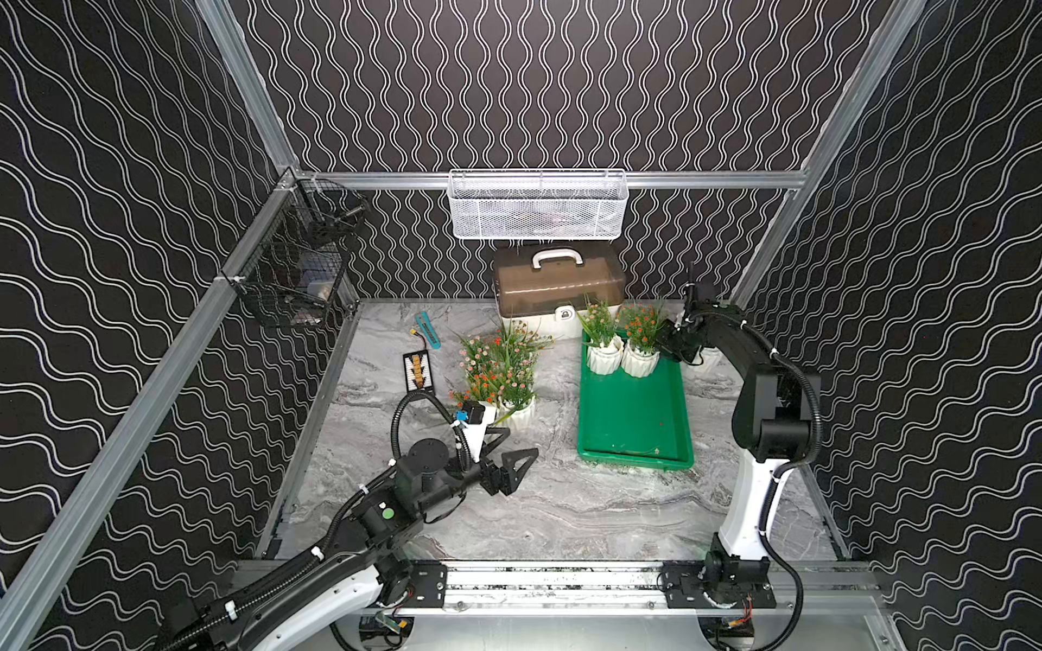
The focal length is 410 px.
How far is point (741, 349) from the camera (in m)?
0.649
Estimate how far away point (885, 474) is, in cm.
73.6
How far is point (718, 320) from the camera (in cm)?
72.4
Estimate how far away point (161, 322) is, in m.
0.608
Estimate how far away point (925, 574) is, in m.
0.662
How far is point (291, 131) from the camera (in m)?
0.875
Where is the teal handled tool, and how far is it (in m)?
(434, 338), 1.128 m
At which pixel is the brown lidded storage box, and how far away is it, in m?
(546, 285), 0.968 m
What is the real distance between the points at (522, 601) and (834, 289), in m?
0.899
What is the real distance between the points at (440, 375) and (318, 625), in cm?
58.7
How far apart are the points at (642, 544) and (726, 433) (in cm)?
34.7
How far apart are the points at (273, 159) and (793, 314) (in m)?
1.271
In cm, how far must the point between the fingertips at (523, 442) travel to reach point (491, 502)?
22.1
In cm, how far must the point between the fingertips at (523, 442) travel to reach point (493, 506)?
22.2
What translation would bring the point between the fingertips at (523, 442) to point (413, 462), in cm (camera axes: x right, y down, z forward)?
-15.0, -1.3, -16.7
